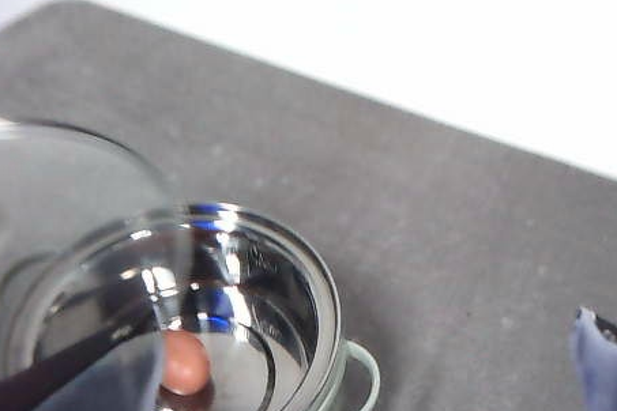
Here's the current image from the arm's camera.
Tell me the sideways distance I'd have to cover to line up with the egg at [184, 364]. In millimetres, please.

139 millimetres to the left.

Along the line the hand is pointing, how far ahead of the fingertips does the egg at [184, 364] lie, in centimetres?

27.8 centimetres.

